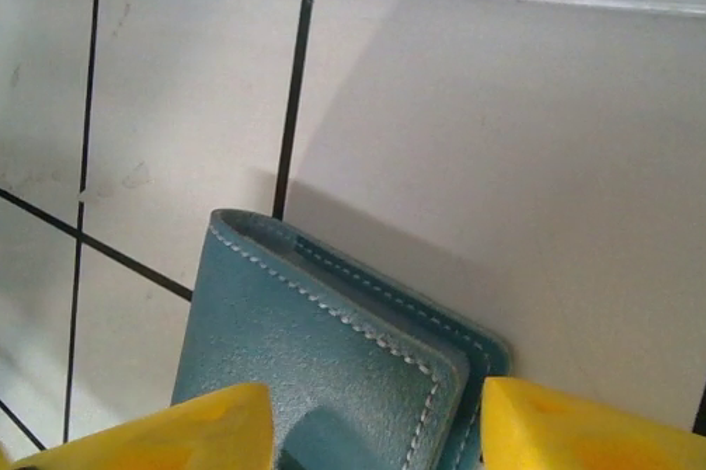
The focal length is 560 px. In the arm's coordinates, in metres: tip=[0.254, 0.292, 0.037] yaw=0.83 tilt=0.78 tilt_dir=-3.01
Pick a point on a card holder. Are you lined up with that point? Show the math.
Card holder: at (372, 372)
Spot straight below the gripper: (398, 398)
Error right in the image ≈ -0.006 m
Error up in the image ≈ 0.004 m
Image right, in the arm's axes = (cos(yaw), sin(yaw)) = (cos(0.83), sin(0.83)) = (0.675, 0.738)
Image up, in the arm's axes = (-sin(yaw), cos(yaw)) = (-0.738, 0.675)
Move = error right · image right + error up · image up = -0.006 · (0.675, 0.738) + 0.004 · (-0.738, 0.675) = (-0.007, -0.002) m
Target = tip + move = (0.254, 0.292) + (-0.007, -0.002) = (0.247, 0.290) m
Distance to move = √((-0.007)² + (-0.002)²) = 0.007 m
Lined up (within 0.02 m)? 0.007 < 0.02, so yes
